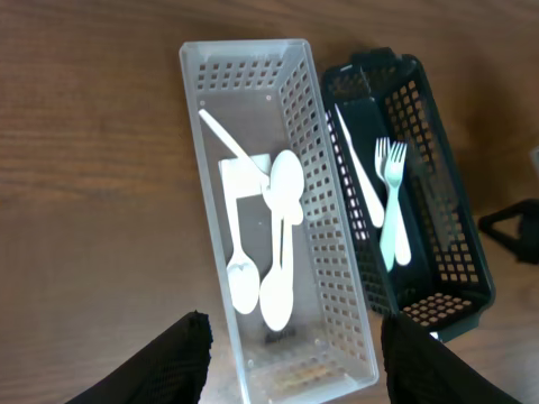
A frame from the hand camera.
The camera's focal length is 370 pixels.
the fork seen at (398, 152) axial distance ahead of gripper: 0.362 m
sideways alignment to the fork seen at (398, 152): 0.131 m right
